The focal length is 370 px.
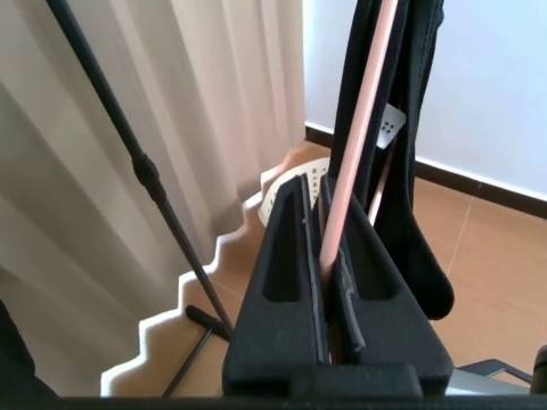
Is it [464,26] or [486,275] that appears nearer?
[464,26]

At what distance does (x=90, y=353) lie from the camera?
104.6 centimetres

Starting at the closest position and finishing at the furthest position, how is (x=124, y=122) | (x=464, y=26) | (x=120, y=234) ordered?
(x=124, y=122) < (x=120, y=234) < (x=464, y=26)

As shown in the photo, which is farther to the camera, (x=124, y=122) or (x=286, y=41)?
(x=286, y=41)

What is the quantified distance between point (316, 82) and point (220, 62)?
607mm

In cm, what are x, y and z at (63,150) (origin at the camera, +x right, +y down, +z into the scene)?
(-39.6, -10.2, 71.1)

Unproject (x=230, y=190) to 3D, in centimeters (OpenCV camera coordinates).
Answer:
(-15.4, -5.2, 135.2)

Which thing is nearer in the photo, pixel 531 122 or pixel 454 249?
pixel 531 122

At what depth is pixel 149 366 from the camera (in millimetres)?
1218

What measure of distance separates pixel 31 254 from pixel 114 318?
0.400 meters

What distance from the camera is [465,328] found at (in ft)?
3.896

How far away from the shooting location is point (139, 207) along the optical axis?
3.426ft

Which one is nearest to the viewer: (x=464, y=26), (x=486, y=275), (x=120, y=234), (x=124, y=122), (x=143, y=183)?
(x=124, y=122)

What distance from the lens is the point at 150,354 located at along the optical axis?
1242 millimetres

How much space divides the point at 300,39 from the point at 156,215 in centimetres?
83.9

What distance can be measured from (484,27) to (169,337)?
54.78 inches

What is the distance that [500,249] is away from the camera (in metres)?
1.346

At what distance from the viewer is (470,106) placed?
1.256 metres

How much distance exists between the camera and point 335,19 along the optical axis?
4.286 feet

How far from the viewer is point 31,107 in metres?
0.625

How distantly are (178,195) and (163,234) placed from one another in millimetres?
162

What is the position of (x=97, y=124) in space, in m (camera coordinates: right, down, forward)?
(-0.380, -0.174, 0.815)

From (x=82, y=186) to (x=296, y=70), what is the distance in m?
0.983
